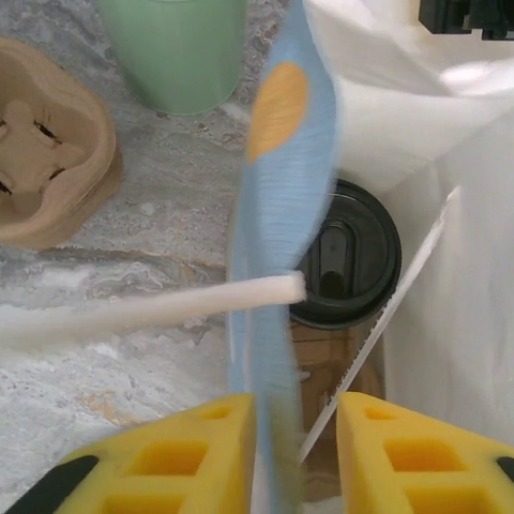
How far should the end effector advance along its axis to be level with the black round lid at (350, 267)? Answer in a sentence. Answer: The black round lid at (350, 267) lies ahead of the gripper tips, along the gripper axis, by 143mm.
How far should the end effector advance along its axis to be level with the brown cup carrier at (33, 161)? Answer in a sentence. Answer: The brown cup carrier at (33, 161) lies ahead of the gripper tips, along the gripper axis, by 203mm.
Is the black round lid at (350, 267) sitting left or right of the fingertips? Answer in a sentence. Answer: The lateral correction needed for the black round lid at (350, 267) is to the right.
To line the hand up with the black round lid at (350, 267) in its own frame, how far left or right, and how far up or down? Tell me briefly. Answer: Move the gripper 31mm to the right and 35mm down.
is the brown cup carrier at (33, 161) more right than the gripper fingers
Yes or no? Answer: no
